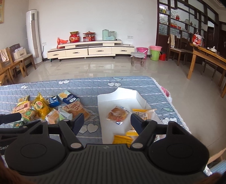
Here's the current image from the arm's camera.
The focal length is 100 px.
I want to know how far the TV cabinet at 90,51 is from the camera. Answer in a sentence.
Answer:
Its depth is about 2.43 m.
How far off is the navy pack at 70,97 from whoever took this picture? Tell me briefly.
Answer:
Approximately 0.41 m.
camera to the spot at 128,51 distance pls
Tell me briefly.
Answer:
Looks like 2.49 m.
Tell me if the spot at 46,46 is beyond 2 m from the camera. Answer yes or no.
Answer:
yes
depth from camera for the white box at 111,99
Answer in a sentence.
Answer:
The white box at 111,99 sits about 0.42 m away.
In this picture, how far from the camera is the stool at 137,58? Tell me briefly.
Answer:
About 2.06 m from the camera.
